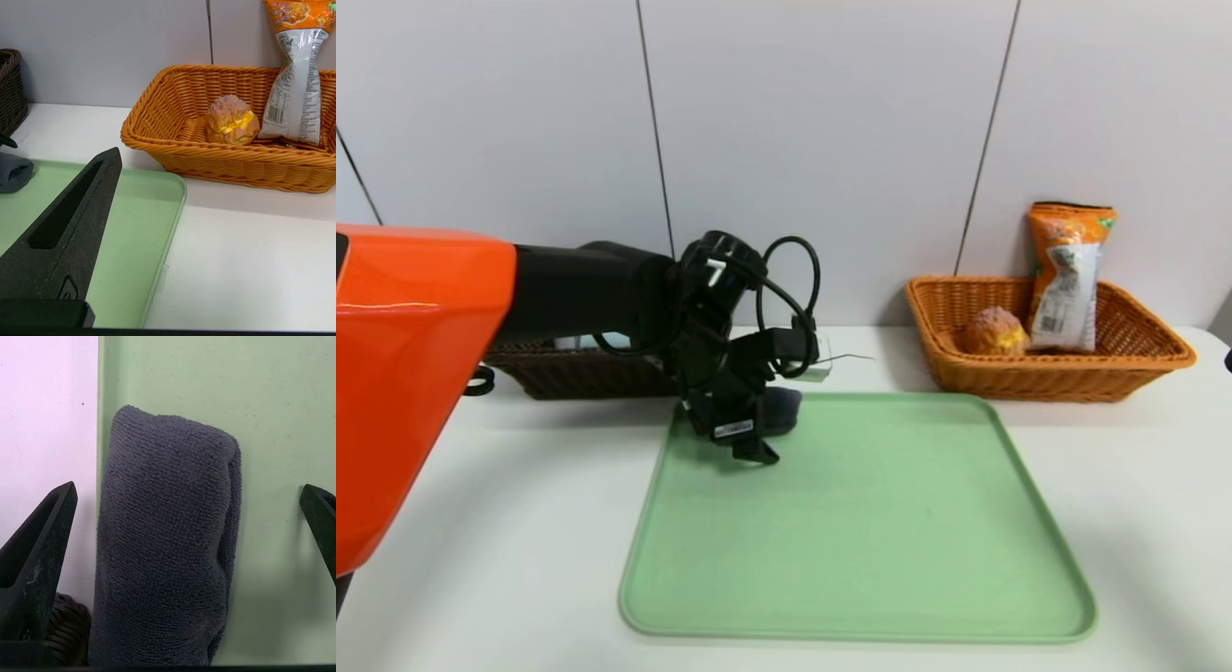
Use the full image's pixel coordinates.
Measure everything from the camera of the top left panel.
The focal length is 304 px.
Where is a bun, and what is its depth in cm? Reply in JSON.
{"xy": [232, 126], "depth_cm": 41.5}
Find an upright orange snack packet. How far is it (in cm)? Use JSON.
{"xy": [296, 98], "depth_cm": 38.0}
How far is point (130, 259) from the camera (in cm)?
33.6
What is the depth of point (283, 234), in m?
0.350
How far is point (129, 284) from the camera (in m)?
0.314
